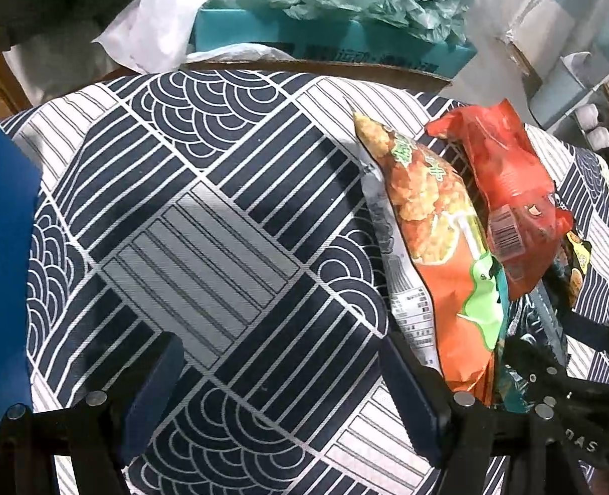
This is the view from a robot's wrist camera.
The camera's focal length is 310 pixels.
The estimated depth of the surface at (x=324, y=183) from the camera is 17.4cm.
Taking depth into account, the surface at (x=204, y=309) and the surface at (x=479, y=123) are 20.7cm apart.
The surface at (x=479, y=123) sits deeper in the scene than the surface at (x=204, y=309), by 3.6cm.
Between the surface at (x=510, y=164) and the surface at (x=274, y=475), the lens is nearest to the surface at (x=274, y=475).
